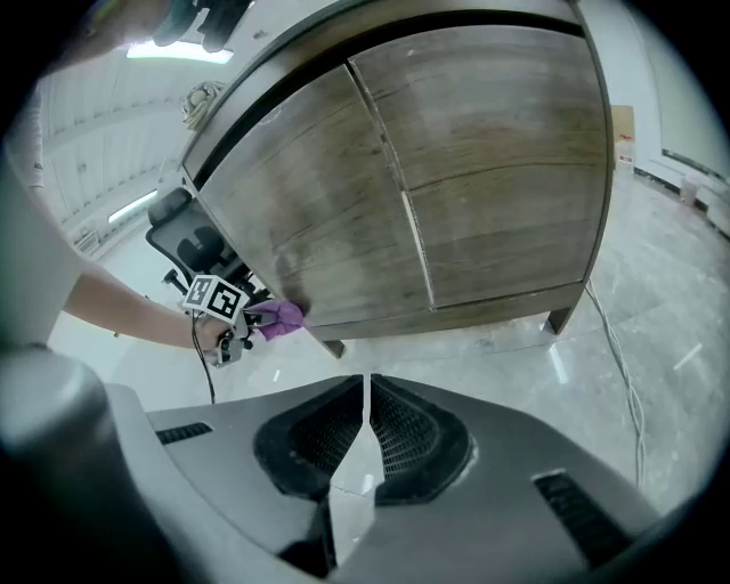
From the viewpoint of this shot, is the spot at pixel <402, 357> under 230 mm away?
No.
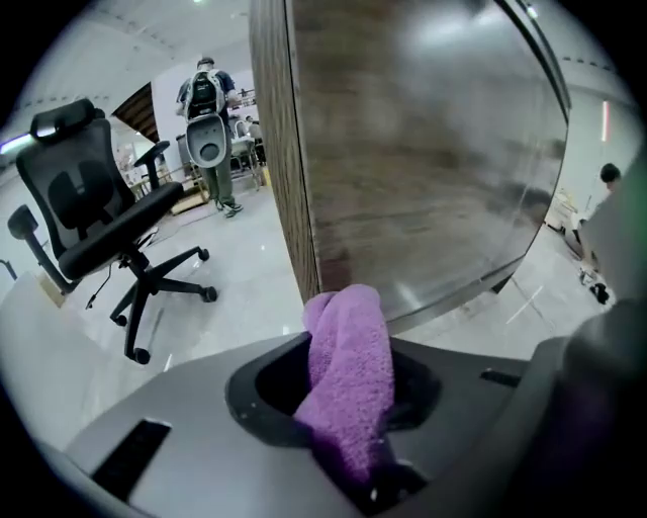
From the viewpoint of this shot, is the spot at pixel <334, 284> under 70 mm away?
No.
